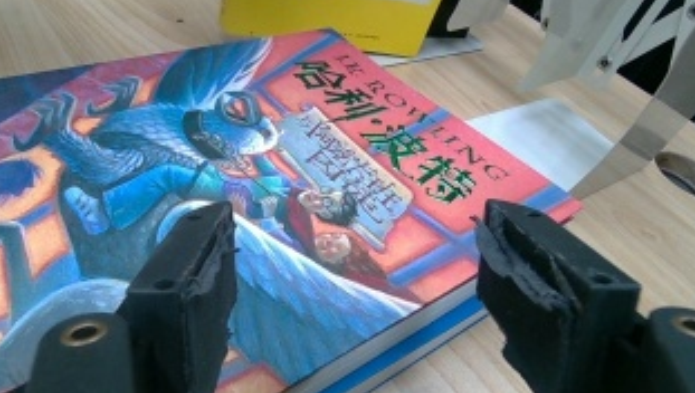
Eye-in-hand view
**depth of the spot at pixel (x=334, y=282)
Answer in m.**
About 0.151 m.

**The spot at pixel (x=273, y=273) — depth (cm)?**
About 15.0 cm.

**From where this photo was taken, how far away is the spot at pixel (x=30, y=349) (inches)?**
About 4.7 in.

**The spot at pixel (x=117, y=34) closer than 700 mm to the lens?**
Yep.

